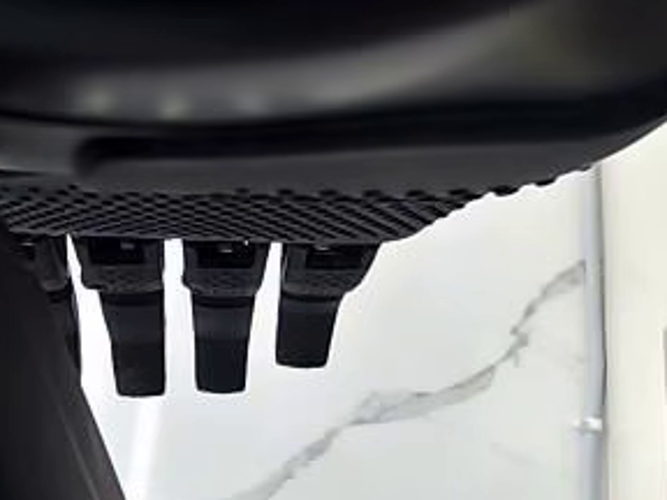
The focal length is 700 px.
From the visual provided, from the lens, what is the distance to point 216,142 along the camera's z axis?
6.9cm

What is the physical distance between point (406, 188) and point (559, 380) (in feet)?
1.34

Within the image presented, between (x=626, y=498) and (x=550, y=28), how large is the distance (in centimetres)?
42.6

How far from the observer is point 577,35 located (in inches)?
2.35

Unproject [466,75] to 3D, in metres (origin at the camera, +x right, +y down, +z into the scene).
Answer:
(0.011, -0.014, 0.063)

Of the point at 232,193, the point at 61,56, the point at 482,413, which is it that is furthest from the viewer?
the point at 482,413

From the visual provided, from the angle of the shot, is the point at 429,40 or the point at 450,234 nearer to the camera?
the point at 429,40

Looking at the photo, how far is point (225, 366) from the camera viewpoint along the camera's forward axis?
184 millimetres

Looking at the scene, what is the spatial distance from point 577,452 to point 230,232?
39.9cm

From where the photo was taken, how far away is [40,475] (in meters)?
0.06

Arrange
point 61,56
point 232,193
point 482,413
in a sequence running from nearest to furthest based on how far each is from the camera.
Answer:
point 61,56 → point 232,193 → point 482,413

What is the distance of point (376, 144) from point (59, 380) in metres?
0.04

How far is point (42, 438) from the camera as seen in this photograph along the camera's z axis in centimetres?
6.0

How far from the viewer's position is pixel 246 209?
0.296ft

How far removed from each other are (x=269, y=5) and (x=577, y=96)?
0.03m

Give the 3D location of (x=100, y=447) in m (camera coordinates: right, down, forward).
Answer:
(-0.026, 0.023, 0.075)

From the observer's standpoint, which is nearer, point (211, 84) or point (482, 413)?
point (211, 84)

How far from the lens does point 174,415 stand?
439 mm

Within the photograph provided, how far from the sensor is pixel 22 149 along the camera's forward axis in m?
0.06

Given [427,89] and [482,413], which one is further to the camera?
[482,413]

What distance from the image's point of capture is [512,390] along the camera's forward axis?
1.496ft

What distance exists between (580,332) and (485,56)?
44.0 cm

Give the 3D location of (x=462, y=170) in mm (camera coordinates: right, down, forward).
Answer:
(13, -8, 77)
